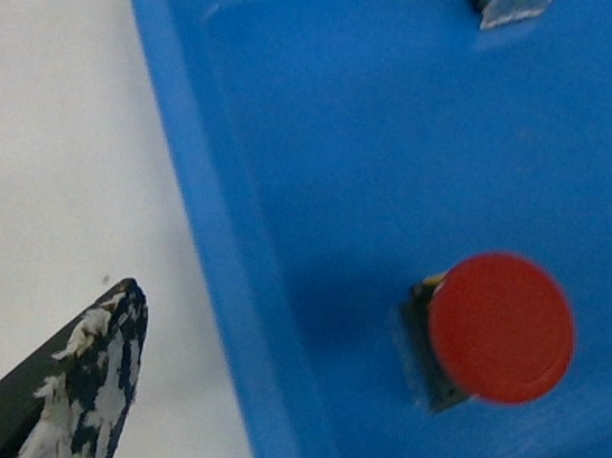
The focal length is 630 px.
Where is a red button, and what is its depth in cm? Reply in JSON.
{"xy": [502, 326], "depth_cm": 16.6}
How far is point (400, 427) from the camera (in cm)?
22.3
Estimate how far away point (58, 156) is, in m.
0.25
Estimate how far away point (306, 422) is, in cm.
21.0
